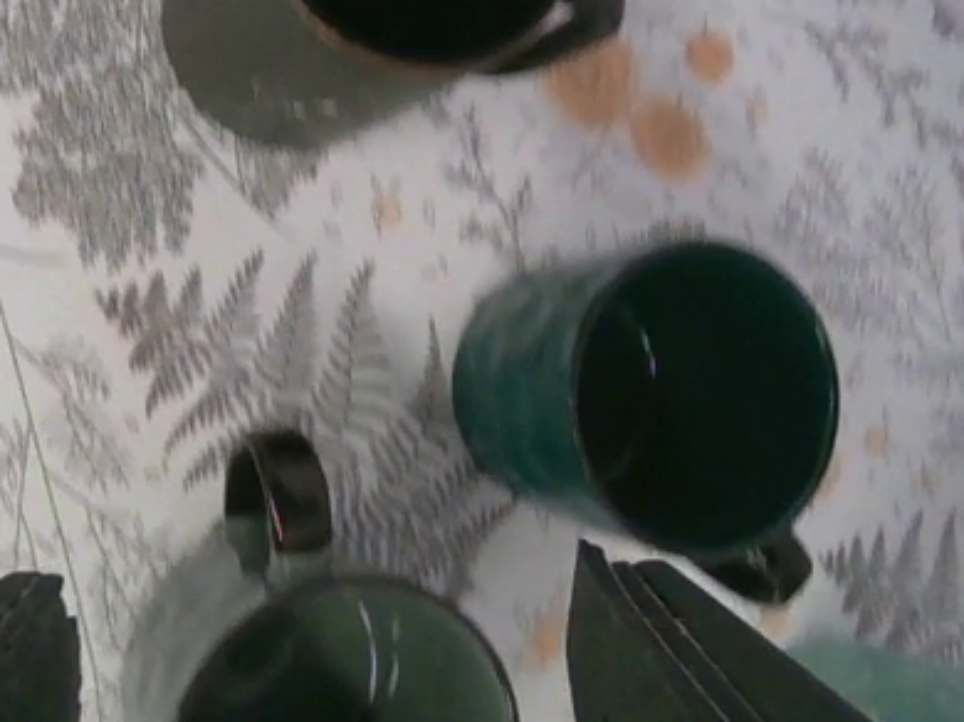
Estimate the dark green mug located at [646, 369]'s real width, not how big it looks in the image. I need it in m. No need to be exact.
0.11 metres
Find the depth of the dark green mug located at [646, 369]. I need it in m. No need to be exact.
0.36 metres
